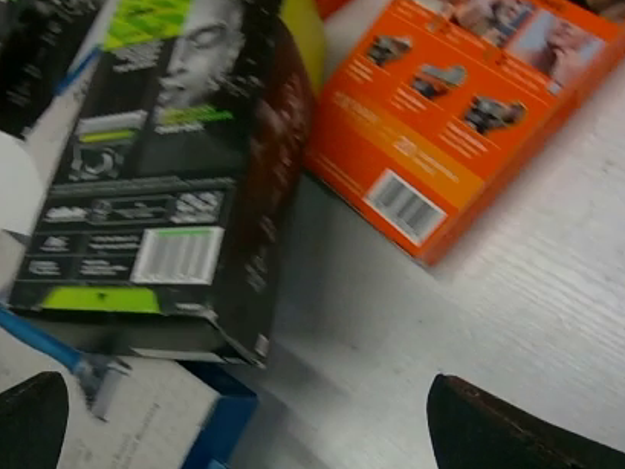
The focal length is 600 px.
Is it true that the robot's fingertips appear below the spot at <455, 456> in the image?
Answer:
No.
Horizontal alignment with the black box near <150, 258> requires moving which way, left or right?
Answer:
Left.
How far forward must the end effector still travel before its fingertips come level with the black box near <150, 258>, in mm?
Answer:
76 mm.
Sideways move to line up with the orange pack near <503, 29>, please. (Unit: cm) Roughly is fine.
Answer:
11 cm right.
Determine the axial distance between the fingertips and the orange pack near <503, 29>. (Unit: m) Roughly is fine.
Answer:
0.17 m.
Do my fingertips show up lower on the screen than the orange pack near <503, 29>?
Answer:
Yes.
